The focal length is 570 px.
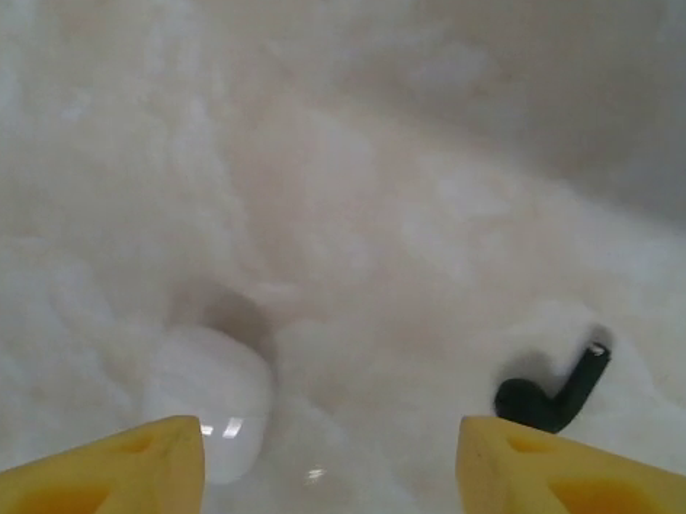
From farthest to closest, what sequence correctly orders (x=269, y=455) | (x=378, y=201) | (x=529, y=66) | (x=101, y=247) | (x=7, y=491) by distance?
1. (x=101, y=247)
2. (x=269, y=455)
3. (x=378, y=201)
4. (x=529, y=66)
5. (x=7, y=491)

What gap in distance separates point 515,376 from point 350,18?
0.114 meters

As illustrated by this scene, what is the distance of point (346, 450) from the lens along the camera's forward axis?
18.1 centimetres

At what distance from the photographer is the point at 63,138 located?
235mm

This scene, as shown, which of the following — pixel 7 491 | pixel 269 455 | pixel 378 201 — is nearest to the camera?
pixel 7 491

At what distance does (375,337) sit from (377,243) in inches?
1.12

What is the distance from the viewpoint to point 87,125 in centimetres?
22.8

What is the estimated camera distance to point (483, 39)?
0.153 metres

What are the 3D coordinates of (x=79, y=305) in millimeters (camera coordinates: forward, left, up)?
(236, 110, -20)

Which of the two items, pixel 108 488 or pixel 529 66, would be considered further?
pixel 529 66

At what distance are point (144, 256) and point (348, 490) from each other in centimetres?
11.2

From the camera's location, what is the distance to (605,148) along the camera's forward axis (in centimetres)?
14.2

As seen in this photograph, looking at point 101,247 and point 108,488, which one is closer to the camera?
point 108,488

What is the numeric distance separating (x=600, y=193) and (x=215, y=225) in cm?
12.3

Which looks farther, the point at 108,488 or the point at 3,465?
the point at 3,465

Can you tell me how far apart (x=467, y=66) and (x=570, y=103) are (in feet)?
0.097

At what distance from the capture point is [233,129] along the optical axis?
0.635ft

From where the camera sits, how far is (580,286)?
14.7 centimetres

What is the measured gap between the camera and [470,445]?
0.287ft

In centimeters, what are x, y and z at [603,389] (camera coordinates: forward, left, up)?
(14.6, -6.5, -3.3)

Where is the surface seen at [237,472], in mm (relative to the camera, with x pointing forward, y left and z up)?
(185, 34, -69)

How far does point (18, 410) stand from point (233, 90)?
0.182 m

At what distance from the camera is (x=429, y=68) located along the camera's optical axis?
0.527ft
